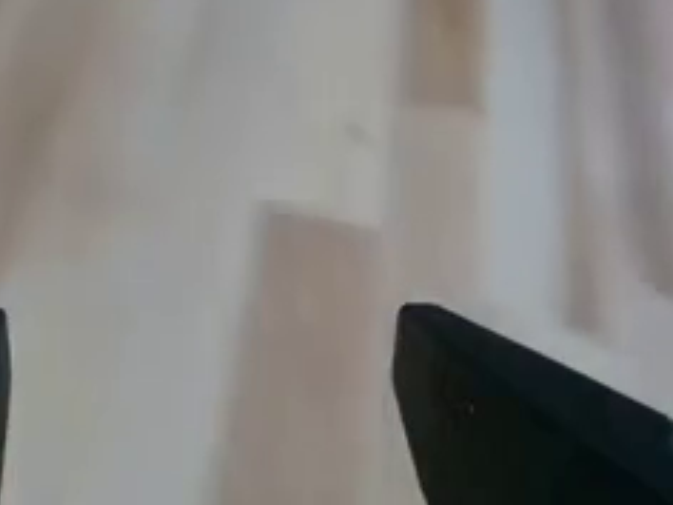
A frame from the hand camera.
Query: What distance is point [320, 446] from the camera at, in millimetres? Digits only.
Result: 328
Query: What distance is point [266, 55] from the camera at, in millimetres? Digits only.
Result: 424
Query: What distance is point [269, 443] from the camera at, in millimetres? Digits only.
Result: 322
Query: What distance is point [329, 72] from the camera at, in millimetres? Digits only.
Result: 427
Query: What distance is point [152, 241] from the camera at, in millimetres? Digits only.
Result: 352
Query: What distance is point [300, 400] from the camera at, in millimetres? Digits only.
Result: 335
